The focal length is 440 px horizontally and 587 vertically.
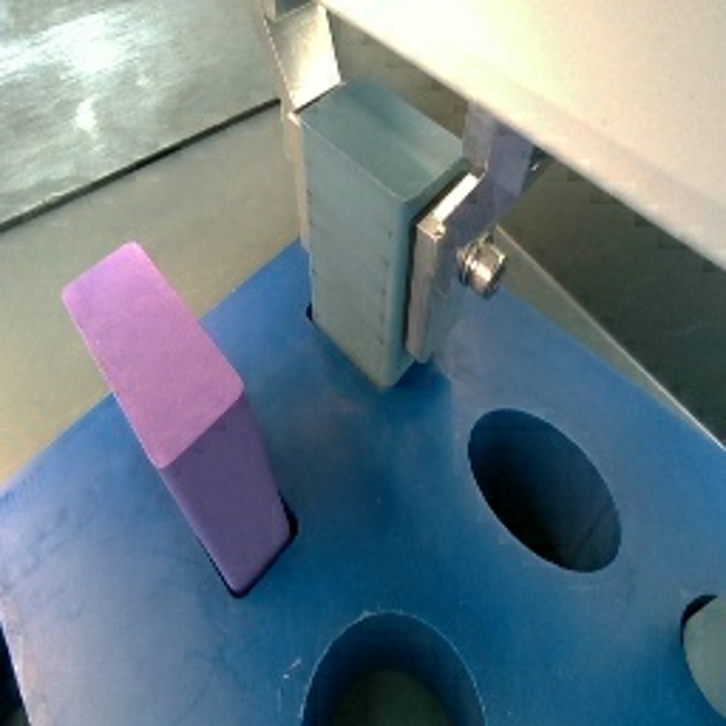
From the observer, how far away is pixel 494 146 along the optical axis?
0.321ft

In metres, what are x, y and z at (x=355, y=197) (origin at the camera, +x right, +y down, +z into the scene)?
(0.000, -0.032, 0.114)

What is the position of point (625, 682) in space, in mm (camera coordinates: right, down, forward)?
(64, 56, 103)

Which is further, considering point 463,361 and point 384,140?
point 463,361

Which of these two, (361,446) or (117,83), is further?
(117,83)

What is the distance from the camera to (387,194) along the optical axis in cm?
10.5

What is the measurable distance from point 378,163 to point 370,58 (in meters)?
0.257

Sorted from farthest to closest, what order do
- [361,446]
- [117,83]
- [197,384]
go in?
1. [117,83]
2. [361,446]
3. [197,384]

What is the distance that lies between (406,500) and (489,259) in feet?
0.182

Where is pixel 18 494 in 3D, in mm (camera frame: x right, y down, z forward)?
(-100, 30, 131)

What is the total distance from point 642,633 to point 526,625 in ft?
0.092

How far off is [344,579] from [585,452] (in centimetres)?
7.8

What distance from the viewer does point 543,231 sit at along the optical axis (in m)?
0.240

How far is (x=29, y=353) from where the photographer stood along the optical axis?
0.236 meters

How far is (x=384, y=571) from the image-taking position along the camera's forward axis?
0.118 metres

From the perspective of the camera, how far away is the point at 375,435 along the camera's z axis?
0.458 feet

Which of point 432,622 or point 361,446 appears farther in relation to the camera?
point 361,446

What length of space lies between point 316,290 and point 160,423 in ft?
0.244

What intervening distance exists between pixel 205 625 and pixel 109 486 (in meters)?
0.047

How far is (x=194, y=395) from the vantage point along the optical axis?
0.091 metres

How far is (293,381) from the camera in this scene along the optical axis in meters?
0.152

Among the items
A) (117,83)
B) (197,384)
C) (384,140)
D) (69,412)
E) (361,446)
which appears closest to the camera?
(197,384)

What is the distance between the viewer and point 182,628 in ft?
0.367
